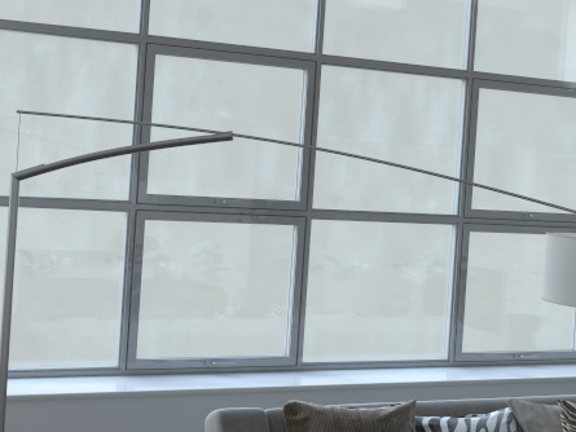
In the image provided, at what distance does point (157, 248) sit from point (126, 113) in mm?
2490

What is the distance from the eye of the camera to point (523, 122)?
2660cm

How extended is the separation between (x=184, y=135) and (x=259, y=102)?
84.4 inches

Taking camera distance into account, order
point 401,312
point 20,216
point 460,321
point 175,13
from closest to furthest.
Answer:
point 460,321, point 20,216, point 175,13, point 401,312

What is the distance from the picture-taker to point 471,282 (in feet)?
84.1

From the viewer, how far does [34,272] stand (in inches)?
709

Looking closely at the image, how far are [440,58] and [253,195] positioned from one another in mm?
5904

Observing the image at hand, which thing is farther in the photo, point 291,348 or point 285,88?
point 285,88

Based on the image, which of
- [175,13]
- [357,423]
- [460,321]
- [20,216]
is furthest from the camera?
[175,13]

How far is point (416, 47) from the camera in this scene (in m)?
25.1

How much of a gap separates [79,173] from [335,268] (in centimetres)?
553

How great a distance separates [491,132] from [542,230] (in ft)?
65.0

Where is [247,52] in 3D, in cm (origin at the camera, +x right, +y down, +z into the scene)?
(-19, -79, 549)

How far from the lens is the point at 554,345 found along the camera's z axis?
26356 millimetres

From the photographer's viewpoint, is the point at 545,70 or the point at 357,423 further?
the point at 545,70

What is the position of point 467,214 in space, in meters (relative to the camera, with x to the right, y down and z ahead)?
(0.96, -0.01, 6.10)

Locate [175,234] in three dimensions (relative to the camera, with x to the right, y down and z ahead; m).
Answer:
(-2.05, 0.34, 21.01)

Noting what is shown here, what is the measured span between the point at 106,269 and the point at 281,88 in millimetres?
5423

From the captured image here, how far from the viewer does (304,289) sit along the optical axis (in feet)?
18.8

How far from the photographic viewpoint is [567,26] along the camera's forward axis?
2711 centimetres

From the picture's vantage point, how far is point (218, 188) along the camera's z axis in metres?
21.7

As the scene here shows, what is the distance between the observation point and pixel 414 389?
5.65 meters

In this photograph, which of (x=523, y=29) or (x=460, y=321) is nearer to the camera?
(x=460, y=321)
